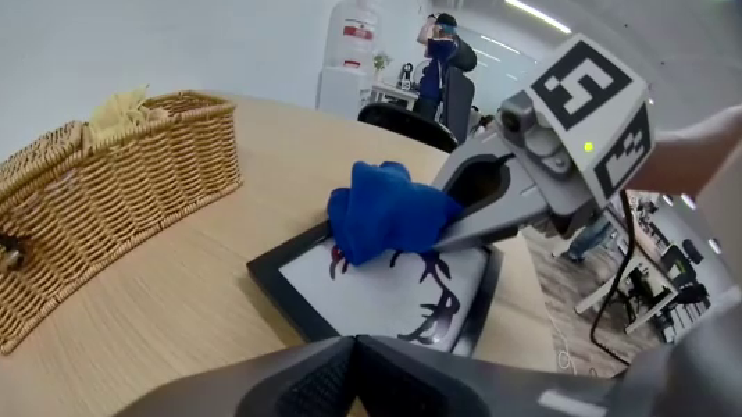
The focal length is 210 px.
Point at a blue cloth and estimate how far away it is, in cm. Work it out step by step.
Location: (386, 210)
Opposite edges: (350, 260), (411, 182)
Size in the image = √((411 - 350)² + (260 - 182)²) = 99 px
Real size ≈ 7.1 cm
Depth = focal length · real size / size in the image = 210 · 7.1 / 99 = 15.1 cm
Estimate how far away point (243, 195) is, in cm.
20.6
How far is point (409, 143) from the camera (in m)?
0.435
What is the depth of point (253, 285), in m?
0.139
